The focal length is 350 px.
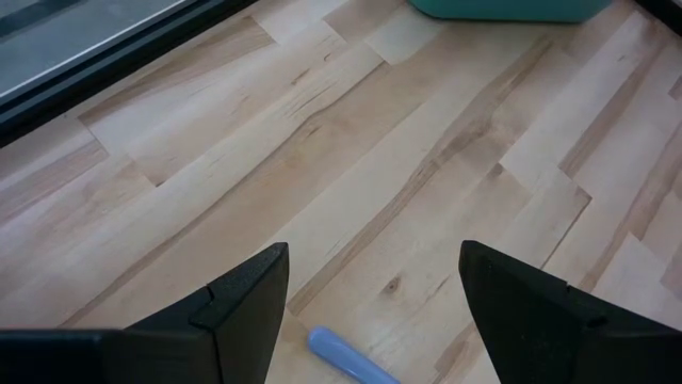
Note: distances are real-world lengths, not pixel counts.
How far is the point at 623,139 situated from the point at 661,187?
0.190 feet

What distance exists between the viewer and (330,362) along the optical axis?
23.9 centimetres

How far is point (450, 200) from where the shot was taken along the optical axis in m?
0.299

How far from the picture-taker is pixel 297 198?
0.909ft

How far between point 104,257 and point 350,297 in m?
0.177

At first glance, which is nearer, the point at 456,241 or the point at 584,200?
the point at 456,241

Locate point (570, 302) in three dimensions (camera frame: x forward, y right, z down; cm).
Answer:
(6.6, 4.4, 2.1)

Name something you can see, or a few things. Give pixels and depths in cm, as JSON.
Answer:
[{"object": "blue handle", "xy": [346, 357], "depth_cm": 23.9}]

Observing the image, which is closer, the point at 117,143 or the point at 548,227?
the point at 117,143

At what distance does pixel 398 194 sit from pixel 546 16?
0.270 m

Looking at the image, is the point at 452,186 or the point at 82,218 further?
the point at 452,186

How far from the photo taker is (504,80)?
0.351m

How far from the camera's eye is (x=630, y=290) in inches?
11.74

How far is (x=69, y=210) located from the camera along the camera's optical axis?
247mm

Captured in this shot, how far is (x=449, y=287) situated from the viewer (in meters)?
0.274

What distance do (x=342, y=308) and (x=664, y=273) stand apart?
296 mm

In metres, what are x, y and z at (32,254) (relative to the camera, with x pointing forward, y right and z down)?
(0.234, -0.213, 0.040)

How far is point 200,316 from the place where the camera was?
0.062 m
